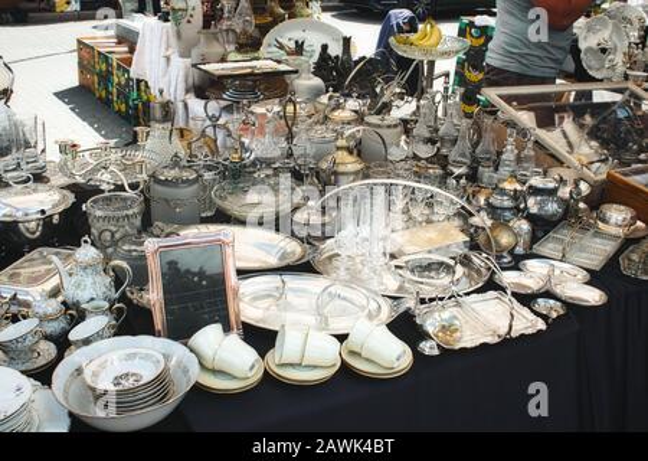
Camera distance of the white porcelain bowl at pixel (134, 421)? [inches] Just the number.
71.3
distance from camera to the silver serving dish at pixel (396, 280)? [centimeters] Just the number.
231.4
